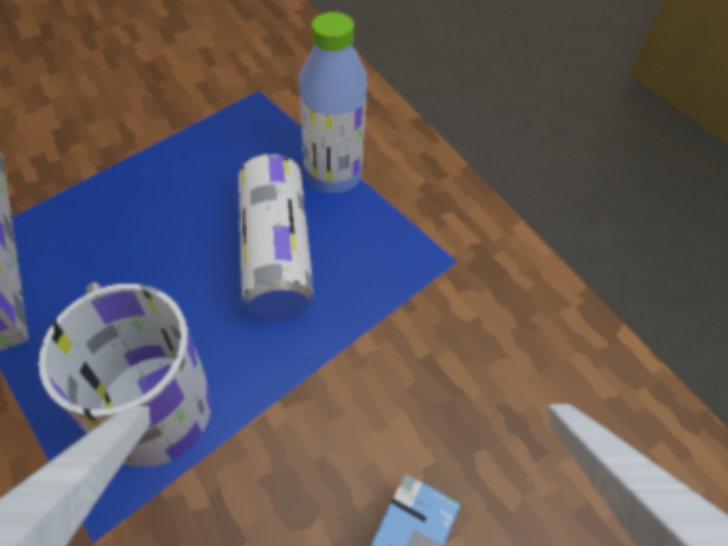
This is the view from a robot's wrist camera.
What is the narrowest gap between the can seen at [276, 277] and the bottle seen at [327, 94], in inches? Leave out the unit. 0.5
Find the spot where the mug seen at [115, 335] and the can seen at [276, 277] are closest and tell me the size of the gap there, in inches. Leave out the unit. 2.0
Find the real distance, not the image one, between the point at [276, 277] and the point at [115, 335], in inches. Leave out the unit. 4.5
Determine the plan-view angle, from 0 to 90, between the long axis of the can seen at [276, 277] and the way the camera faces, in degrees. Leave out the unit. 12
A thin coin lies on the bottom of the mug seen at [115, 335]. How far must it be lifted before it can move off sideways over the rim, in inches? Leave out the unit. 3.7
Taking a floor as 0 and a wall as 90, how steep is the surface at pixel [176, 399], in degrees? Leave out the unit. 89
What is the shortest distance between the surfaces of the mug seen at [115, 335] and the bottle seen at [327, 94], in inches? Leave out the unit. 7.5
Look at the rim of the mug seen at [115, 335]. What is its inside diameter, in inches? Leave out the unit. 3.0
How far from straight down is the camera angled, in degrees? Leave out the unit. 33
